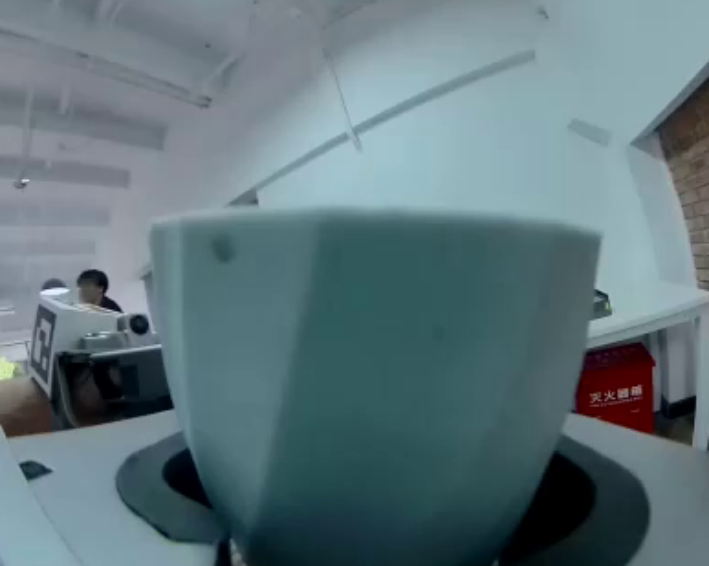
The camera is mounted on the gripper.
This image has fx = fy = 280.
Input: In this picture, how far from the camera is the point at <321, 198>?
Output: Approximately 1913mm
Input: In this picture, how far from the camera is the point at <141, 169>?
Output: Approximately 3483mm
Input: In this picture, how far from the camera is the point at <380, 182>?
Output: Approximately 1673mm
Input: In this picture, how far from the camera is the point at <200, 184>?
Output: Approximately 2608mm
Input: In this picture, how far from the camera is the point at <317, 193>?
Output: Approximately 1923mm
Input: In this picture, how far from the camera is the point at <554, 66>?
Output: Approximately 971mm
